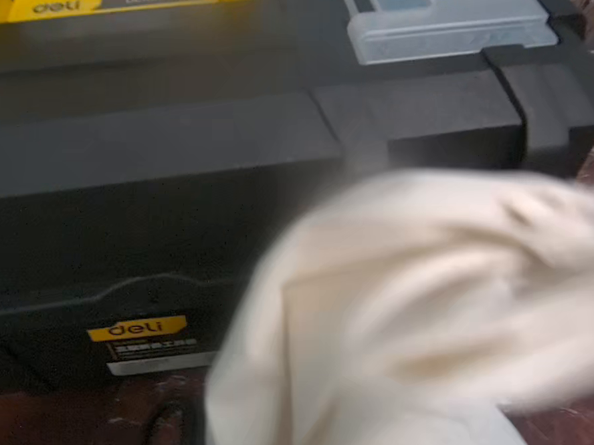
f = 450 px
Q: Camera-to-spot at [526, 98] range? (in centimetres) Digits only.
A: 17.7
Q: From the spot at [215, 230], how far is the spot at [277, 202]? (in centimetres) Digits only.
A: 2.8
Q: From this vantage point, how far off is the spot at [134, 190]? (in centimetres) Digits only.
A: 16.2
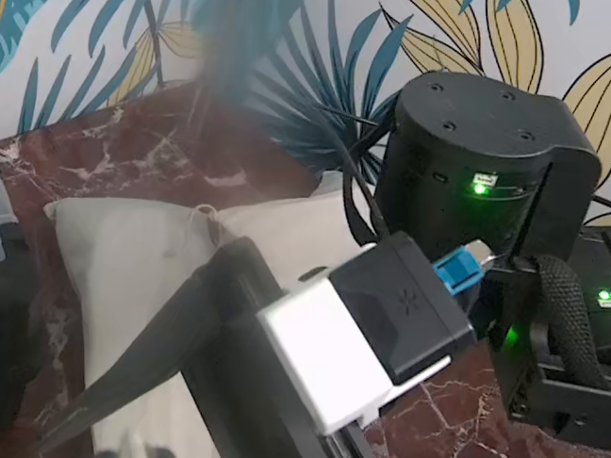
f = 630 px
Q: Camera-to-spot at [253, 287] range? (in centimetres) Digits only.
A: 25.6
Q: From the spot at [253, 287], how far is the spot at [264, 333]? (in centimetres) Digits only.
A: 7.3
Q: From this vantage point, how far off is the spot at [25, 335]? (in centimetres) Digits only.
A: 44.6
